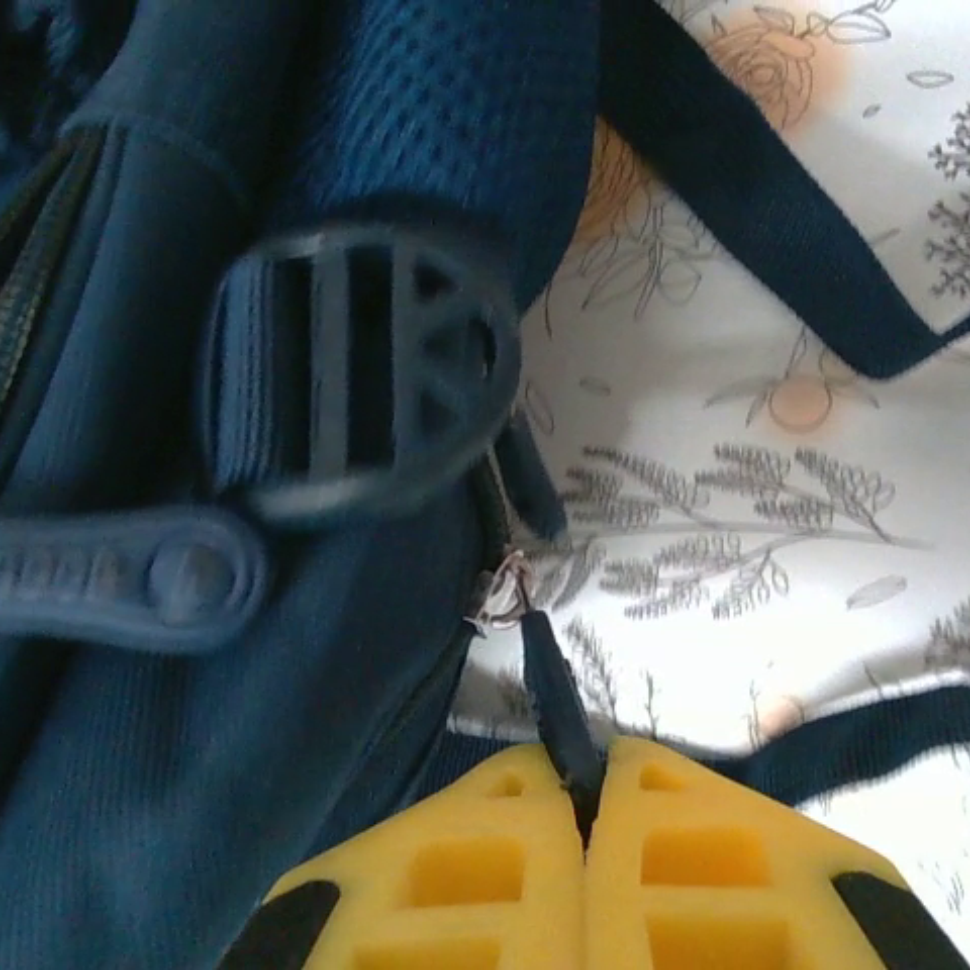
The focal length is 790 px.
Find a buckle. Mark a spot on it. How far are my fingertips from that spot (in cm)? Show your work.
Where the fingertips would meet: at (583, 785), depth: about 9.3 cm
Buckle: at (362, 368), depth: about 8.4 cm
Ahead = object depth - fingertip depth = 8.4 - 9.3 = -0.9 cm
Right of the fingertips: about -2.4 cm
Down from the fingertips: about -4.8 cm
Distance = sqrt(ahead^2 + right^2 + down^2) = sqrt((-0.9)^2 + (-2.4)^2 + (-4.8)^2) = 5.4 cm
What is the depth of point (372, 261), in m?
0.08
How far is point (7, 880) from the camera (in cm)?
8.1
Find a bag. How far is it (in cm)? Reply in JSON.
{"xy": [233, 459], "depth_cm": 8.0}
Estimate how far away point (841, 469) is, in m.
0.15
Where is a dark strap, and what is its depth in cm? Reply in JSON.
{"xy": [669, 100], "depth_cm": 16.2}
